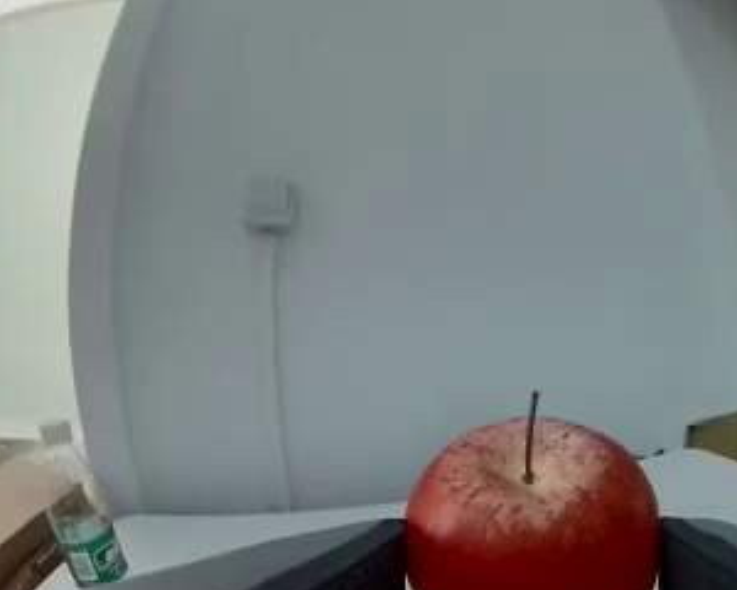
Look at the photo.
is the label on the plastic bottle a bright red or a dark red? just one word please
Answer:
green
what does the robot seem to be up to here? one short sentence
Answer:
it seems to be grasping a red apple at the white table.
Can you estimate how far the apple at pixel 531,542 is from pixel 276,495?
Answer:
about 71.6 centimeters
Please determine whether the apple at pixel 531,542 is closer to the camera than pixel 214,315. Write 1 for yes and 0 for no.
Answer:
1
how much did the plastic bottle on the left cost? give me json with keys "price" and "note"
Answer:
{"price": null, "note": "can't tell the price from the photo"}
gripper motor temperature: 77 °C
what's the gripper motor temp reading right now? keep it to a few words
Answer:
77 °C
